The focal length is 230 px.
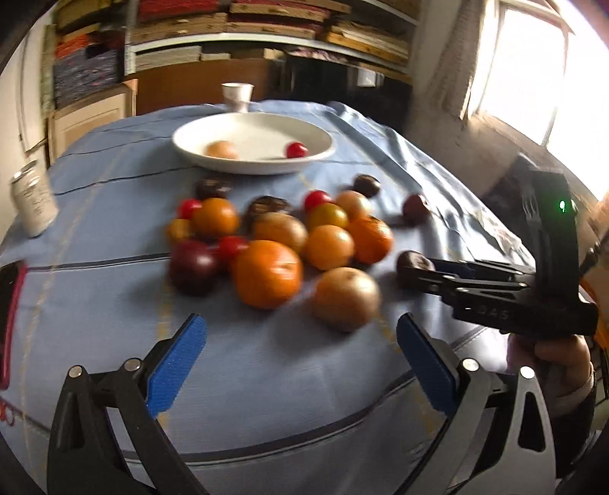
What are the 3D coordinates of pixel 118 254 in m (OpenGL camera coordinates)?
(-0.175, -0.003, -0.175)

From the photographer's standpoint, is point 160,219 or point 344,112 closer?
point 160,219

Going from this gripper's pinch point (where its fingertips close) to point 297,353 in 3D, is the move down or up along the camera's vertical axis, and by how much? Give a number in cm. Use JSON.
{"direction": "down", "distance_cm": 3.1}

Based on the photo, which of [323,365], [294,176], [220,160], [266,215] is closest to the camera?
[323,365]

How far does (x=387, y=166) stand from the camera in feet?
1.278

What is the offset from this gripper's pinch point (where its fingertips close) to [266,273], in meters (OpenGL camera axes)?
(-0.021, 0.021, -0.012)

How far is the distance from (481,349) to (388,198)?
236mm

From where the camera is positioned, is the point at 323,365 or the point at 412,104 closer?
the point at 323,365

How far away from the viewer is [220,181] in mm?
241

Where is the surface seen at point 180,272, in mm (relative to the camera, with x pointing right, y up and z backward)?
(-82, -15, -145)

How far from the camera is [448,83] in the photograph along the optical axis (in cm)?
100.4

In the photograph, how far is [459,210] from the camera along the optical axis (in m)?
0.335

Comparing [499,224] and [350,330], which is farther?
[499,224]

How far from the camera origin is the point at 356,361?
139 mm

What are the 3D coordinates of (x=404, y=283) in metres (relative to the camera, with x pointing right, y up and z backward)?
(0.088, -0.027, -0.184)

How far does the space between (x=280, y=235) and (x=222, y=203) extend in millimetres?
64

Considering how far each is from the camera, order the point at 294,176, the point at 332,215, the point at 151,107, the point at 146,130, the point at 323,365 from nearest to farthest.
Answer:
the point at 323,365, the point at 332,215, the point at 294,176, the point at 146,130, the point at 151,107

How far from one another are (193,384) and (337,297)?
0.346 ft

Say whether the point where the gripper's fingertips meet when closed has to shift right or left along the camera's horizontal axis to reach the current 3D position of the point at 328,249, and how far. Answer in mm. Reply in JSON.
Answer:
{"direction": "right", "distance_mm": 22}

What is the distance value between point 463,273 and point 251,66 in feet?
4.683

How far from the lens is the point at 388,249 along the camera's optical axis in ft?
0.660

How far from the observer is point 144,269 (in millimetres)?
170

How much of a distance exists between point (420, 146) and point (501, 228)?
149.1cm

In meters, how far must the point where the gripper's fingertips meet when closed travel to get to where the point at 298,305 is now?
0.039

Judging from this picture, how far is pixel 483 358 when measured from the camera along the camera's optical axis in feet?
0.464

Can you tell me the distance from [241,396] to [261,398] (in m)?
0.012

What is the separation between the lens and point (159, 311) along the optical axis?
0.481 ft
